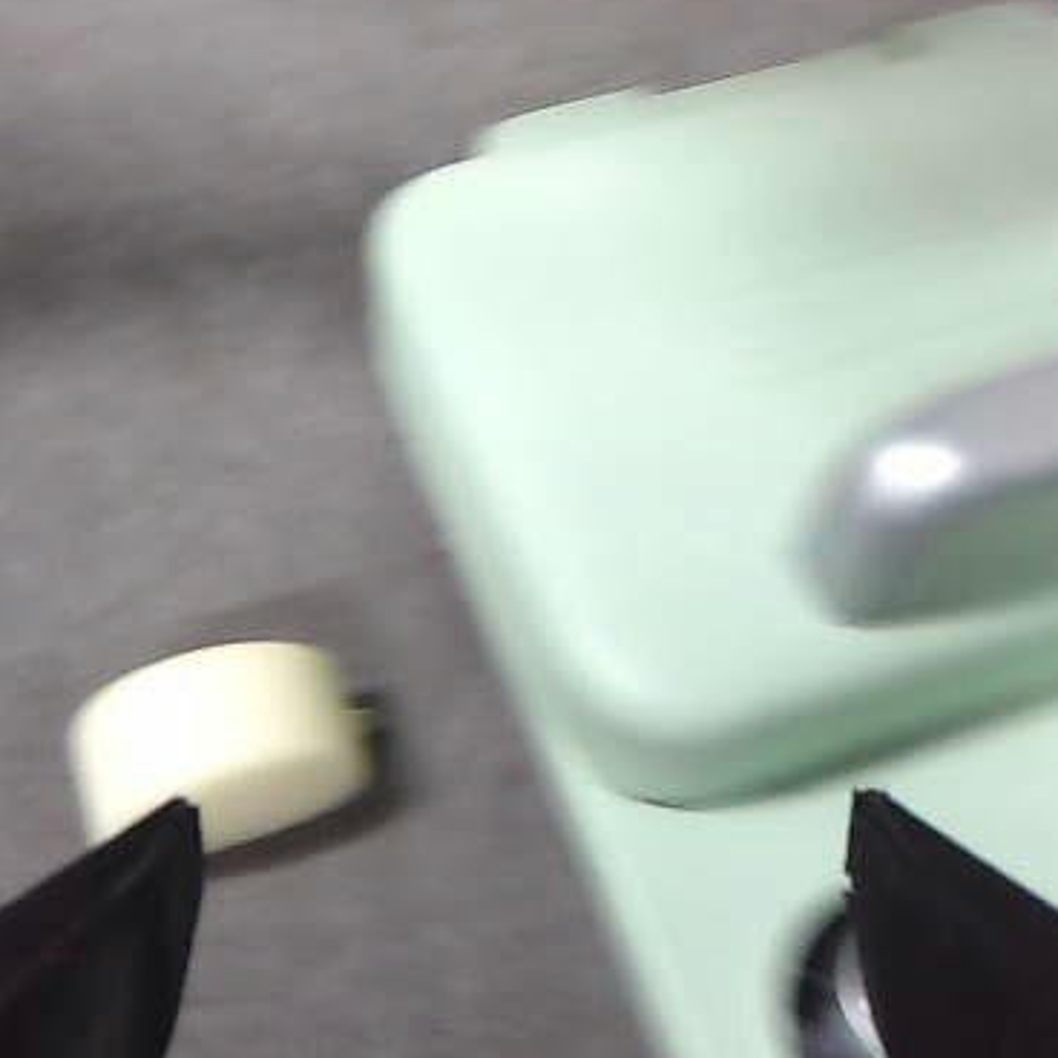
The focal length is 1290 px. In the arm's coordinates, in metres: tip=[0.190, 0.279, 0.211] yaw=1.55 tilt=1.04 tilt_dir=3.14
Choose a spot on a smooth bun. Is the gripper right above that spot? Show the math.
Smooth bun: at (217, 743)
Spot straight below the gripper: below the image
Offset right in the image ≈ -0.070 m
Offset up in the image ≈ 0.086 m
Image right, in the arm's axes = (cos(yaw), sin(yaw)) = (cos(1.55), sin(1.55)) = (0.021, 1.000)
Image up, in the arm's axes = (-sin(yaw), cos(yaw)) = (-1.000, 0.021)
Move = offset right × image right + offset up × image up = -0.070 × (0.021, 1.000) + 0.086 × (-1.000, 0.021) = (-0.087, -0.068) m
Target = tip + move = (0.190, 0.279) + (-0.087, -0.068) = (0.103, 0.211) m
Length of the move = √((-0.087)² + (-0.068)²) = 0.110 m
Lined up (within 0.02 m)? 0.110 ≥ 0.02, so no
